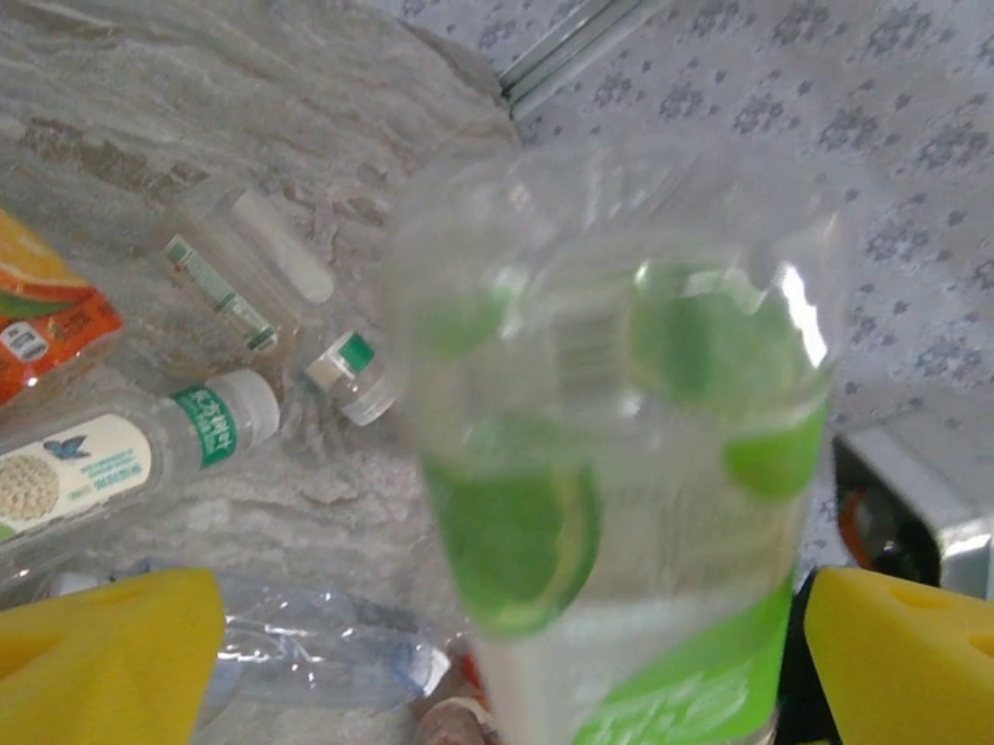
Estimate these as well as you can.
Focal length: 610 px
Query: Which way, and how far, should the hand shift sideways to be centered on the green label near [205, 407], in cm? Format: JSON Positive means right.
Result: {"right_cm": -14.6}
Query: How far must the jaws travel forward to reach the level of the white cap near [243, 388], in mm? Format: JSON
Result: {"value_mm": 203}
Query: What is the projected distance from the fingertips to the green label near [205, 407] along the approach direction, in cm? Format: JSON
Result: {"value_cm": 18.3}
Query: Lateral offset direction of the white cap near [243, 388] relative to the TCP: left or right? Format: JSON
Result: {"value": "left"}
